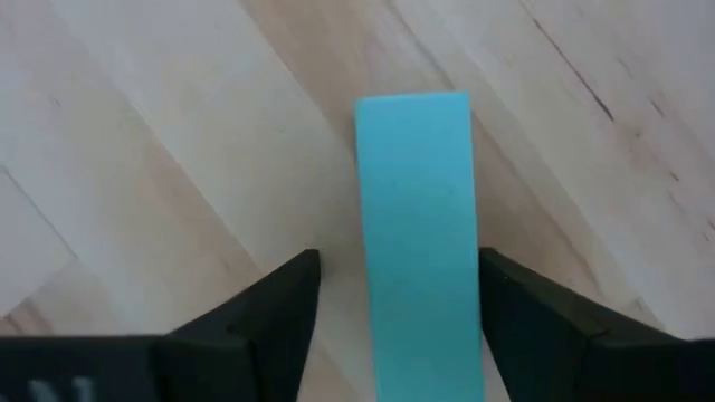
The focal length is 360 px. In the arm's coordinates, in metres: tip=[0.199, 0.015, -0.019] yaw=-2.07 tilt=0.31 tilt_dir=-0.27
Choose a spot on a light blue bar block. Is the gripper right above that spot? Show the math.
Light blue bar block: pixel (416, 223)
Going straight down, the gripper lands at: (397, 265)
Offset right in the picture ≈ 0.003 m
Offset up in the picture ≈ 0.015 m
Picture right, in the arm's axes = (cos(yaw), sin(yaw)) = (cos(-2.07), sin(-2.07)) = (-0.479, -0.878)
Picture up, in the arm's axes = (-sin(yaw), cos(yaw)) = (0.878, -0.479)
Move = offset right × picture right + offset up × picture up = 0.003 × (-0.479, -0.878) + 0.015 × (0.878, -0.479) = (0.012, -0.010) m
Goal = tip + move = (0.199, 0.015) + (0.012, -0.010) = (0.211, 0.005) m
Distance to move = √(0.012² + (-0.010)²) = 0.016 m
Lined up (within 0.02 m)? 0.016 < 0.02, so yes
